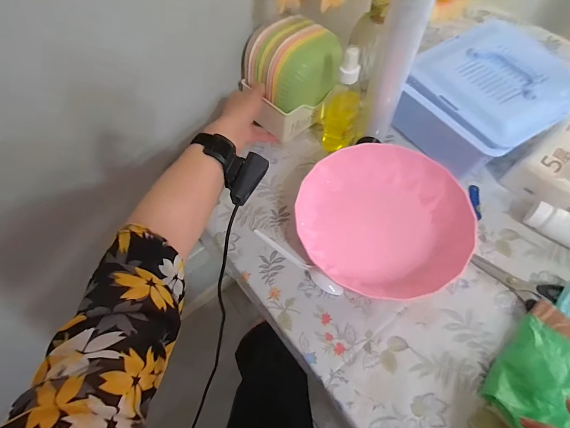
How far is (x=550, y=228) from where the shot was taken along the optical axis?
0.484 meters

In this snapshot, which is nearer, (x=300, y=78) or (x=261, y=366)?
(x=300, y=78)

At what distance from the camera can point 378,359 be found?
43.4 centimetres

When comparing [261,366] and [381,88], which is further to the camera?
[261,366]

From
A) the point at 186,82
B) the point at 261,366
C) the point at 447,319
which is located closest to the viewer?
the point at 447,319

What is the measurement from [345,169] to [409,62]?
0.174m

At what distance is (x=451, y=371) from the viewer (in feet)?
1.397

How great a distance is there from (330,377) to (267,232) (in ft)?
0.723

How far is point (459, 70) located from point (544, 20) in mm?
1578

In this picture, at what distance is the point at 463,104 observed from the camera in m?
0.484

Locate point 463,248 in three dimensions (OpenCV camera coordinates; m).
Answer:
(0.237, 0.045, 0.453)

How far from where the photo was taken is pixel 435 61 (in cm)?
51.4

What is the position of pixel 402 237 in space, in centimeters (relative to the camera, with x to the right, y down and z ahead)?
(18.1, 3.7, 52.0)

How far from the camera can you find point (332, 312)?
461 mm

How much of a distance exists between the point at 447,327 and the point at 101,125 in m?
0.548

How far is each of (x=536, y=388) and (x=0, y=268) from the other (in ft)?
2.472

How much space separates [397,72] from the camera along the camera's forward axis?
464 mm

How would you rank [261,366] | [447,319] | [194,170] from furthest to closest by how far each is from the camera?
[261,366]
[447,319]
[194,170]

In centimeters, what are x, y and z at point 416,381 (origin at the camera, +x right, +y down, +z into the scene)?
(16.3, 20.8, 42.0)

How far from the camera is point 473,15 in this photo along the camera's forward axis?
0.738m

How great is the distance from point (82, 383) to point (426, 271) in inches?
16.77

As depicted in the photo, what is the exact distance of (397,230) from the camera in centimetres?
52.7

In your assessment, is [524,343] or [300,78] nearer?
[524,343]
